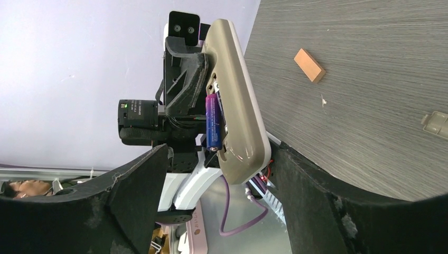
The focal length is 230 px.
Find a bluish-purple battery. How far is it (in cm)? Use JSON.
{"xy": [213, 123], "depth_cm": 16.2}
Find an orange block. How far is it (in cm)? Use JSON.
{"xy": [309, 65], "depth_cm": 40.6}
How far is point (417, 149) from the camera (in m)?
0.260
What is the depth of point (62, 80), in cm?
56.1
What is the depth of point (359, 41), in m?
0.342
